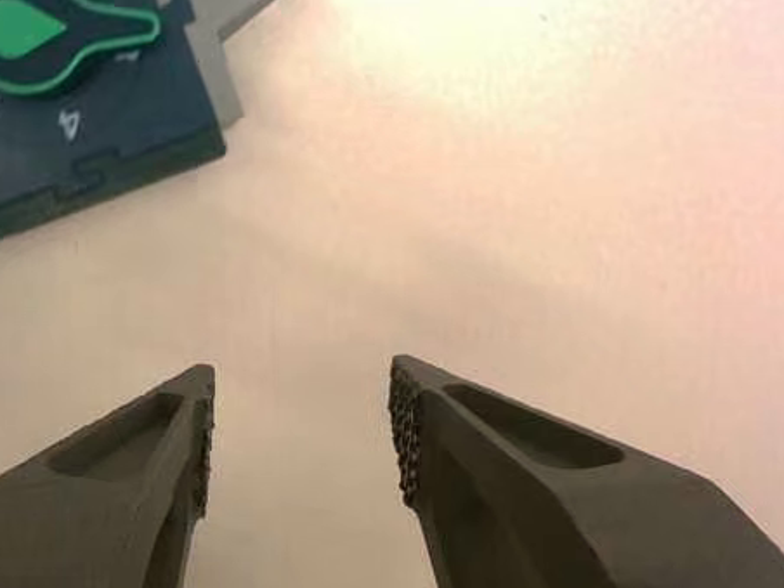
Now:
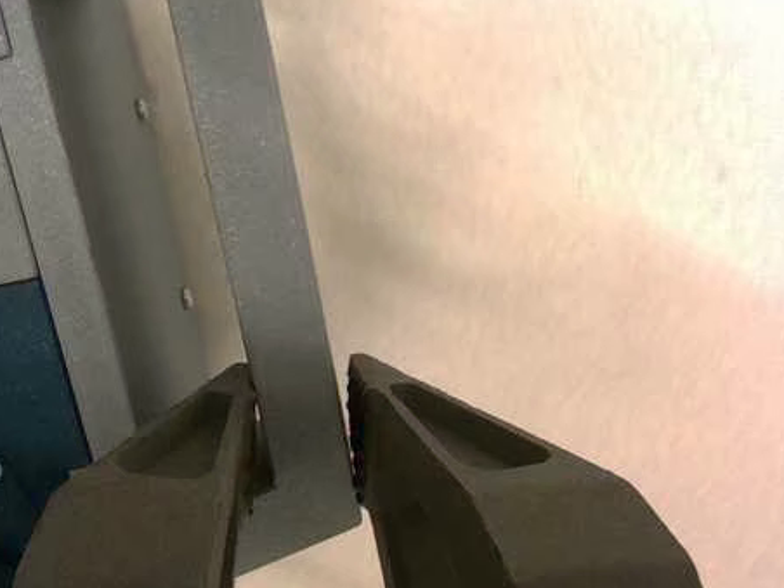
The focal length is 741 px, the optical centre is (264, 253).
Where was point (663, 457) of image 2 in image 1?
[479, 88]
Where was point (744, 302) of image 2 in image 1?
out of view
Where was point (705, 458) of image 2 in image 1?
[503, 87]
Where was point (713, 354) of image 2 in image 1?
[496, 17]
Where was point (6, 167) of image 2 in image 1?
out of view
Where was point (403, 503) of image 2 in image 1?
on the gripper
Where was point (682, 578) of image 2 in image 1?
on the gripper
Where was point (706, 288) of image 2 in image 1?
out of view
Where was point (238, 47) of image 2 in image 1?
out of view
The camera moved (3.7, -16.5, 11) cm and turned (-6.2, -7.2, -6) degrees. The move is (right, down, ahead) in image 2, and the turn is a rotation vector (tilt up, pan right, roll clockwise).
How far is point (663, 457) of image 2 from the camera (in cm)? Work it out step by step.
In image 1: (479, 88)
Lens distortion: small
With the camera's turn undone = (479, 88) rotated by (6.2, 7.2, 6) degrees = (615, 22)
Parallax in y = 22 - 457 = -435 px
Pixels from centre = 22 - 253 = -231 px
Depth = (focal length * move down - pixels from centre * move ahead) / parallax = (741 * (-16.5) - (-231) * 11) / (-435) = (-12226.5 - (-2541)) / (-435) = -9685.5 / (-435) = 22.3 cm
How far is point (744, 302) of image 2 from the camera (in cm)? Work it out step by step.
In image 1: out of view, so can't triangulate
Depth by eye ≈ 20.7 cm
